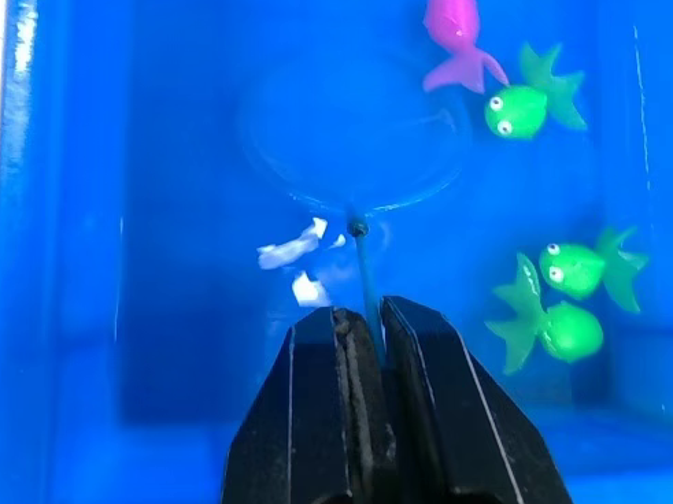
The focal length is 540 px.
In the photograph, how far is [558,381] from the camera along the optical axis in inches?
7.18

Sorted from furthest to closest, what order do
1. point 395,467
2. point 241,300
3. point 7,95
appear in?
point 241,300, point 7,95, point 395,467

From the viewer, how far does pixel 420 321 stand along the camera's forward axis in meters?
0.081

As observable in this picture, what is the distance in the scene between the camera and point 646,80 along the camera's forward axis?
19.6 cm

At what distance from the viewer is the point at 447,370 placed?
69mm

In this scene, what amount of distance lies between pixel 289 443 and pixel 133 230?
12.0 centimetres

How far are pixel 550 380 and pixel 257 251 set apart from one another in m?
0.108

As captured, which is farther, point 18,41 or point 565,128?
point 565,128

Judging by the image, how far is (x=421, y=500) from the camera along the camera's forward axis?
62mm

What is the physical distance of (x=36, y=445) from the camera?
0.089 metres

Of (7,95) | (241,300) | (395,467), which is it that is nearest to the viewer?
(395,467)

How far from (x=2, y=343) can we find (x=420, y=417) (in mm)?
71

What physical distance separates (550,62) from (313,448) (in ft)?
0.594

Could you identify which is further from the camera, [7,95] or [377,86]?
[377,86]

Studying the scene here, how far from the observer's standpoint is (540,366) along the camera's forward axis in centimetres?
18.2

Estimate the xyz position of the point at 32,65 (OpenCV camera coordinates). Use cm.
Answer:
(-5.4, -3.3, 9.5)

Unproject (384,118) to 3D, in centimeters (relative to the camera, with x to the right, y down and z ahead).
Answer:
(1.6, -4.4, 18.2)

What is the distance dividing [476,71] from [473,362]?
5.52 inches

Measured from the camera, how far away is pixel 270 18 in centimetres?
18.0

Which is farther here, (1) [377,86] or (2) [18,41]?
(1) [377,86]

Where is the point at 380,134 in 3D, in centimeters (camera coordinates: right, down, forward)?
(1.4, -3.9, 18.0)

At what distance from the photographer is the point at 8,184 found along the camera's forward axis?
0.302 ft
